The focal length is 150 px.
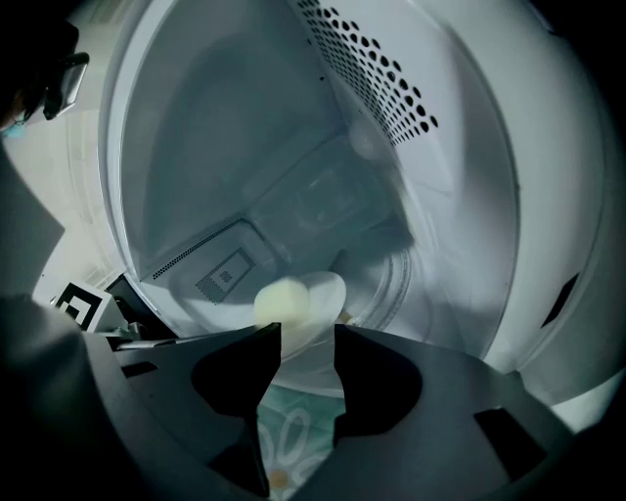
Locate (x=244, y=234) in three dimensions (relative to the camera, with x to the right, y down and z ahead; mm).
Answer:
(-159, -28, 304)

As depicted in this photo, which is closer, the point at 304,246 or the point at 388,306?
the point at 388,306

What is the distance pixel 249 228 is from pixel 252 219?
0.070ft

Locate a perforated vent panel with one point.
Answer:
(381,78)

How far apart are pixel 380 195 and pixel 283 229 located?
208 mm

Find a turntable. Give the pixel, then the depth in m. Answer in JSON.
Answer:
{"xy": [396, 279], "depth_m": 0.126}

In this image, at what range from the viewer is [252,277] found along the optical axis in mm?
291

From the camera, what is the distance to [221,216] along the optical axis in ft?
0.77

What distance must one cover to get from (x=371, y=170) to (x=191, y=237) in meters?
0.31

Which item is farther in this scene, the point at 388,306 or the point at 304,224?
the point at 304,224

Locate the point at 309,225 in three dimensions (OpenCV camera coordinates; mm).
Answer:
(-13, -44, 296)

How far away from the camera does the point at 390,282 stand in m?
0.13

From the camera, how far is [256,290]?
0.28 metres

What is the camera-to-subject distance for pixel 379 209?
9.23 inches

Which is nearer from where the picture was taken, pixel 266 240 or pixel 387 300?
pixel 387 300

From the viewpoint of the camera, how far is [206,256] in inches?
8.94

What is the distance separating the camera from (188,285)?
186mm

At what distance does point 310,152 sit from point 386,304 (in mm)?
239

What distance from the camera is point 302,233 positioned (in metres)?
0.31
